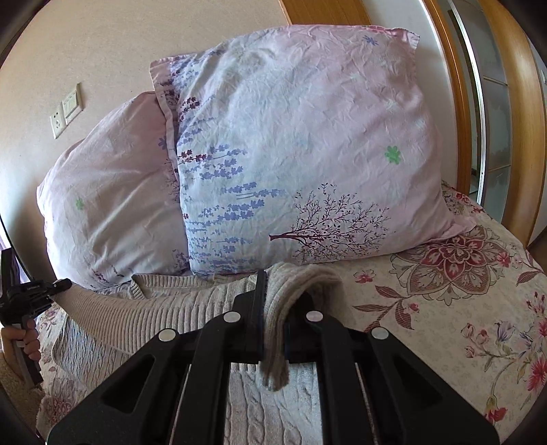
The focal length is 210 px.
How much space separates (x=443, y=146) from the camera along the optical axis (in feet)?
1.126

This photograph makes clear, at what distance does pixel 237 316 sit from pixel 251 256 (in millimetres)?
184

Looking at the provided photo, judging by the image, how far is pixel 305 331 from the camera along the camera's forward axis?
7.6 centimetres

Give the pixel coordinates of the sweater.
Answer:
(164, 308)

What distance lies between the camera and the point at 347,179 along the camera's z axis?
0.218 m

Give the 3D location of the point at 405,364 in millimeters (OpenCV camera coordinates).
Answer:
(45, 48, 49)

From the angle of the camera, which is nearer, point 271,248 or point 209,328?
point 209,328

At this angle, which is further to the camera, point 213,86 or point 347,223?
point 213,86

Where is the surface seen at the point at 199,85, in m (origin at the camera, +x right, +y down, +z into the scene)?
(-0.111, -0.205, 0.255)

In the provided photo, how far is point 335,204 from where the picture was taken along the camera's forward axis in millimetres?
225

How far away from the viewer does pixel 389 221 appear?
215mm

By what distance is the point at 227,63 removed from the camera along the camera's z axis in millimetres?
240

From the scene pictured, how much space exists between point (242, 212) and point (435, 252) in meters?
0.258

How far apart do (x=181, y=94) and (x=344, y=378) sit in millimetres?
380

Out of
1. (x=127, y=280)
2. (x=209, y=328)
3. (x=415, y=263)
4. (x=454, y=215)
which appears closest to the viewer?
(x=209, y=328)

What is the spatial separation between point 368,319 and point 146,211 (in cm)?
34.3

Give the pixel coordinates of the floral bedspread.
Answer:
(461,308)

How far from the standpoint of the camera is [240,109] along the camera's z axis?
0.244 meters

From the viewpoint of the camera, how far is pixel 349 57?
20.4cm

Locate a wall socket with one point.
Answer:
[67,109]
